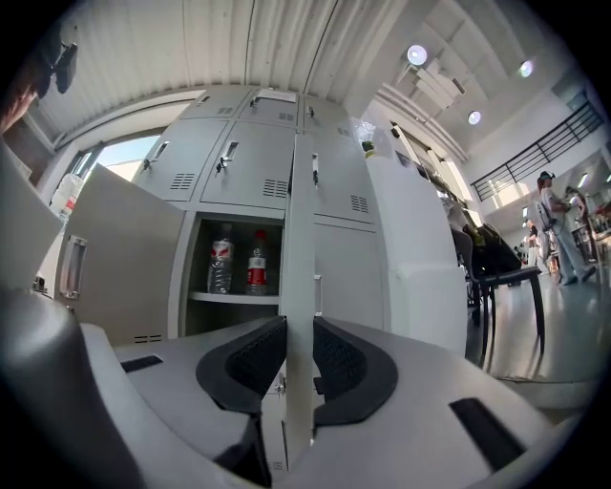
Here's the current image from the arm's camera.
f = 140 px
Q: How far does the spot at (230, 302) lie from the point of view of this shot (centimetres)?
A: 34 centimetres.
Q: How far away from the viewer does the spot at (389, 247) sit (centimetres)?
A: 45 centimetres from the camera.
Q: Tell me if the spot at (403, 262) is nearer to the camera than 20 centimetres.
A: no
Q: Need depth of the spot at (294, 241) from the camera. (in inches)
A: It's roughly 4 inches from the lens.
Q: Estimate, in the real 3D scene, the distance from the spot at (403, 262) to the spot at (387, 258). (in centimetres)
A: Close to 6 centimetres.
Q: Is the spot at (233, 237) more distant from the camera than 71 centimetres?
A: no
